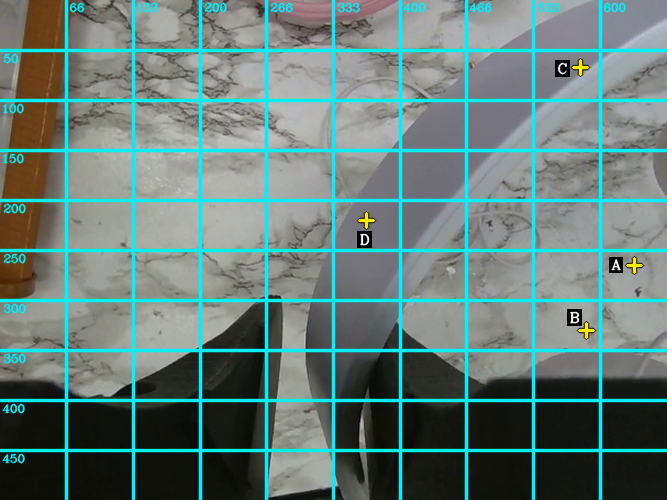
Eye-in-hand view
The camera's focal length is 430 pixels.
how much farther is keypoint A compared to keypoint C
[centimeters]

28.1 centimeters

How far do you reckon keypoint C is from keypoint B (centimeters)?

34.9 centimeters

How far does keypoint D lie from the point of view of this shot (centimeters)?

9.8 centimeters

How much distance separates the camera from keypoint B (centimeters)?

36.0 centimeters

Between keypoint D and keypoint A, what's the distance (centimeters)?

35.5 centimeters

